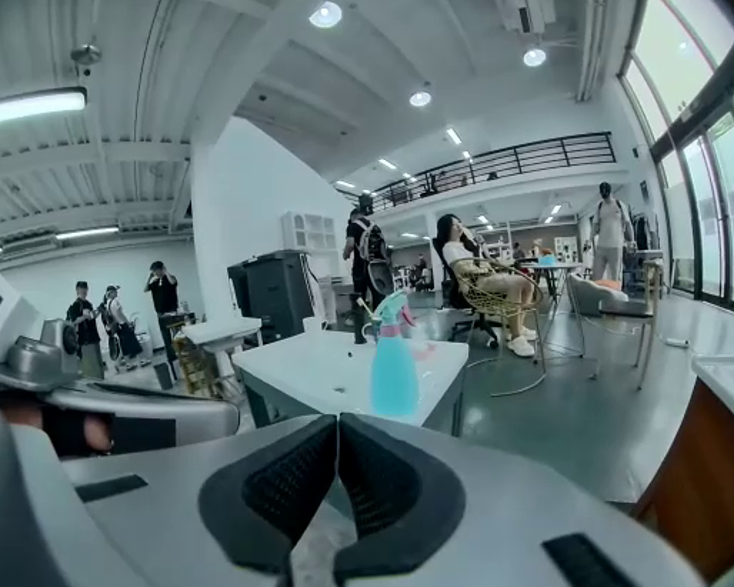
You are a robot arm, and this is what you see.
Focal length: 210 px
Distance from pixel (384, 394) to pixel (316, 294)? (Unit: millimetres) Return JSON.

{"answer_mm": 1970}

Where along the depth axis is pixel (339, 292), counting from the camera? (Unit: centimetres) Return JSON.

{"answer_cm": 366.4}

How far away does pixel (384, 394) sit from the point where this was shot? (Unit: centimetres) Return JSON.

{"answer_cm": 32.6}

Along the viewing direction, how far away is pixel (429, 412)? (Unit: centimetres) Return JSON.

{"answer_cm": 34.3}

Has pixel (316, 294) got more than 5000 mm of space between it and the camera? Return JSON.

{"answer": false}

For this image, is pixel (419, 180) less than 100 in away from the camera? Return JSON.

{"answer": false}

